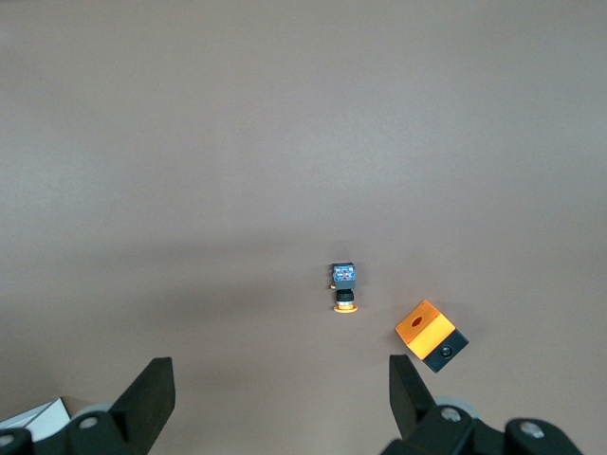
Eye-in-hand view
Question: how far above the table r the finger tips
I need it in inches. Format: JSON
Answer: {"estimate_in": 17.3}

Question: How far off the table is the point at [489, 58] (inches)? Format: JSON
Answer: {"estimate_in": 0.0}

